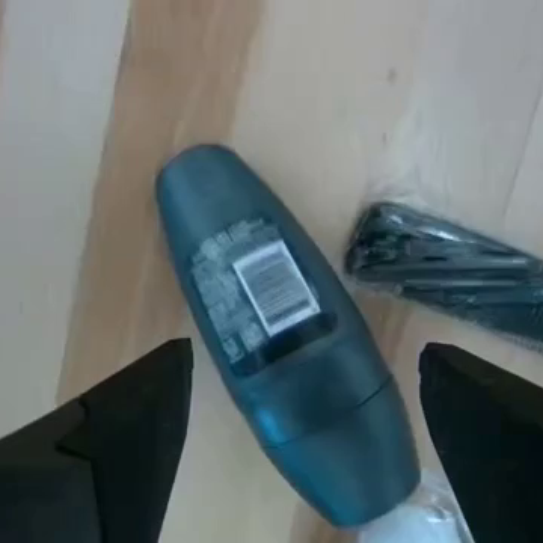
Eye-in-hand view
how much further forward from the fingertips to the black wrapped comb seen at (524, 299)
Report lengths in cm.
5.4 cm.

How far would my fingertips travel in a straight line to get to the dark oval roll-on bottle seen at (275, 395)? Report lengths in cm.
2.4 cm.

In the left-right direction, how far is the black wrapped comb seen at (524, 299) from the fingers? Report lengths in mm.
Right 78 mm.

